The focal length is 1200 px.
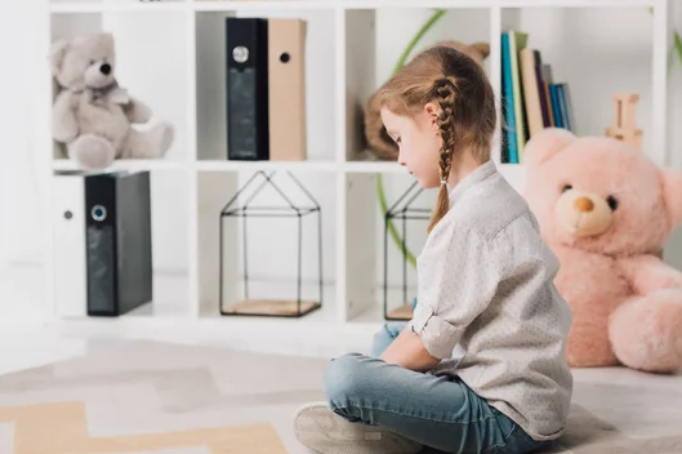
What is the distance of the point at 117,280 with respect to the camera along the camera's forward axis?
8.34 feet

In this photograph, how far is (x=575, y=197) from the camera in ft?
7.23

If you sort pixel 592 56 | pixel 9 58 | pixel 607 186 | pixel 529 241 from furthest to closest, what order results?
pixel 9 58
pixel 592 56
pixel 607 186
pixel 529 241

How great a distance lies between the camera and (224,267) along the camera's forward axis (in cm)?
272

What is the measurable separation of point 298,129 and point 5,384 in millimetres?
829

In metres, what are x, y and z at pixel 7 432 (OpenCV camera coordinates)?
(-0.49, 0.30, 1.74)

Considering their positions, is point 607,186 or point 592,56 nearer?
point 607,186

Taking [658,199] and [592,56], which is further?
[592,56]

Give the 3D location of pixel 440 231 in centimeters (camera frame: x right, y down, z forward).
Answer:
(13, 1, 154)

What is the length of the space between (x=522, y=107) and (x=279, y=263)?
946 millimetres

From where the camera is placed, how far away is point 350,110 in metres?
2.49

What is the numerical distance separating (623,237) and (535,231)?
0.71 metres

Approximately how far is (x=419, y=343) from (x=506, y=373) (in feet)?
0.39

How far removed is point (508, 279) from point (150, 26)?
75.3 inches

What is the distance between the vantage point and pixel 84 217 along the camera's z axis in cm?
254

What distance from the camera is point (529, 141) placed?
2.37 meters

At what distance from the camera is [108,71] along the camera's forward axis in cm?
256

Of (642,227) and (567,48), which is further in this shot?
(567,48)

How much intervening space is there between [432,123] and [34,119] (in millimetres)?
2101

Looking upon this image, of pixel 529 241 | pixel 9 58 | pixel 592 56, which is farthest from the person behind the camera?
pixel 9 58

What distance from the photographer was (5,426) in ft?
5.81

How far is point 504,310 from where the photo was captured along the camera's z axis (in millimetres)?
1550

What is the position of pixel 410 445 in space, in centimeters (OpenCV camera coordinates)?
(9, 29, 160)
